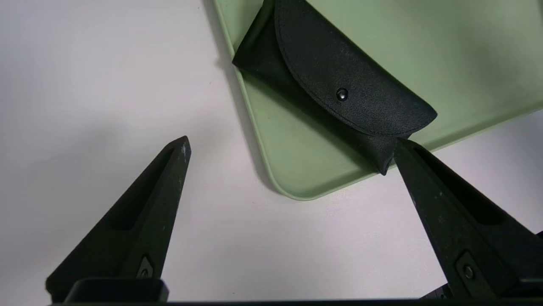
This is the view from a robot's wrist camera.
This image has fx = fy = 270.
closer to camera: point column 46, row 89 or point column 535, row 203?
point column 46, row 89
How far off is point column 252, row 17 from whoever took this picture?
approximately 0.232 m
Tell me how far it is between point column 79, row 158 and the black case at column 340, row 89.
approximately 0.202 m
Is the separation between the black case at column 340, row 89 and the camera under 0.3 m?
yes
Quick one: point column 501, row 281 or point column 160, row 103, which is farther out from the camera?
point column 160, row 103
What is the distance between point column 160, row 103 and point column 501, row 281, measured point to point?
approximately 0.219 m
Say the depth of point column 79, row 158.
approximately 0.201 m
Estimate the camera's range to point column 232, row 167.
approximately 0.229 m
